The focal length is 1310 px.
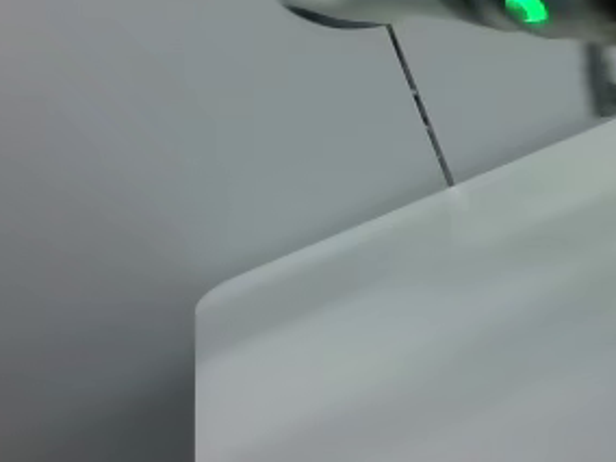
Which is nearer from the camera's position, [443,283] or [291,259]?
[443,283]

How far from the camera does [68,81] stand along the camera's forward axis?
2.846 ft

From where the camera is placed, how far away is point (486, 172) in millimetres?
916

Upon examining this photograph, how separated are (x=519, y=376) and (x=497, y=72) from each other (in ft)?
1.069

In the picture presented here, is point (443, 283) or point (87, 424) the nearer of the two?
point (443, 283)

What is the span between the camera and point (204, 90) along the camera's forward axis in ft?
2.885

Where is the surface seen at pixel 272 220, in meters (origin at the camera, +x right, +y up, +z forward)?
(-0.024, 0.008, 0.912)

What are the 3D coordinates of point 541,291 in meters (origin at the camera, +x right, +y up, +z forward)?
(0.125, -0.033, 0.704)

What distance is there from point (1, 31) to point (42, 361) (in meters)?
0.224

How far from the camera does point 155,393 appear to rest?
3.084ft

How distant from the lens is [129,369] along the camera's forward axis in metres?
0.932

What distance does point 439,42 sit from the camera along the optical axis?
34.99 inches

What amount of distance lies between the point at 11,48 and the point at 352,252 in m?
0.252

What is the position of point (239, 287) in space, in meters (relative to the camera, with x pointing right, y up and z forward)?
(-0.045, -0.037, 0.895)

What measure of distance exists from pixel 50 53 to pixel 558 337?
0.393 metres

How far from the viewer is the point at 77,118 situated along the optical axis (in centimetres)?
87.5

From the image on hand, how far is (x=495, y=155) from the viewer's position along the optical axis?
3.026 feet

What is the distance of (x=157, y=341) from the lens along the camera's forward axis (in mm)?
928

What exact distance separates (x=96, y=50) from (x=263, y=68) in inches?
4.19

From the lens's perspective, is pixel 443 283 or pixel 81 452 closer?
pixel 443 283

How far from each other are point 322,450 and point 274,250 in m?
0.289
